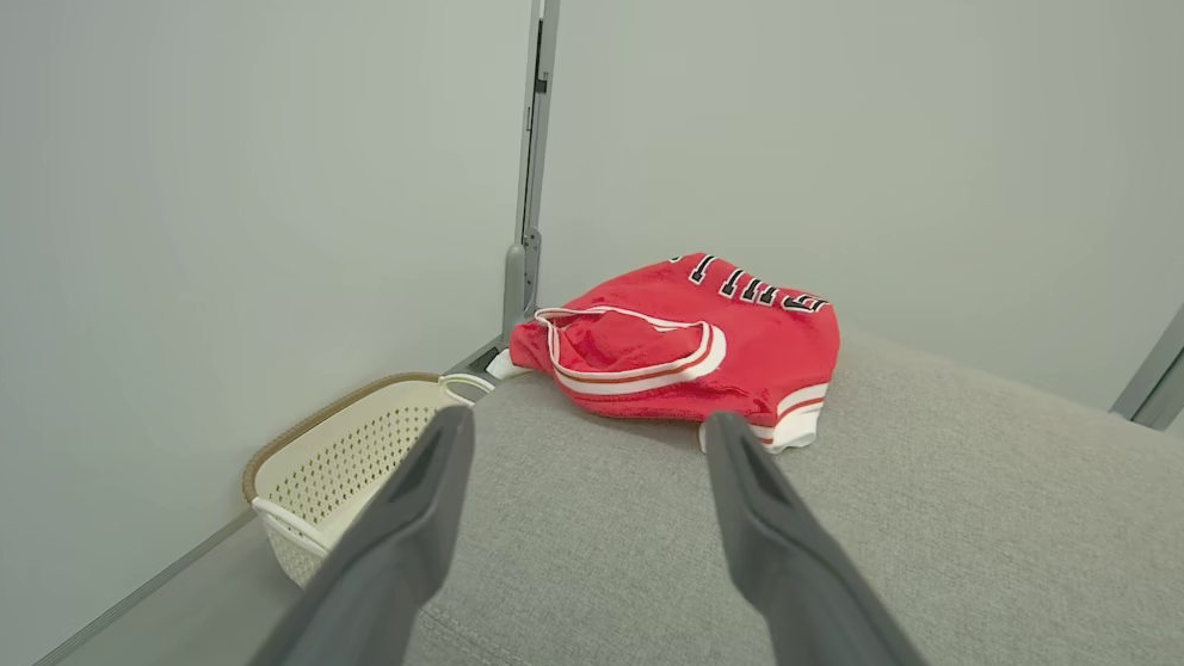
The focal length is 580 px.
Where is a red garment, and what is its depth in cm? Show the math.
Pixel: (685, 343)
Edges: (540, 311), (832, 371)
Size in the image = √((832 − 540)² + (371 − 311)²) = 298 px
True size ≈ 22.5 cm
Distance from the camera = focal length × true size ÷ size in the image = 580 × 22.5 ÷ 298 = 43.8 cm
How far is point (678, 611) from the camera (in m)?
0.30
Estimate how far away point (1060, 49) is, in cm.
66.7
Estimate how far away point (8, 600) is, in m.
0.45
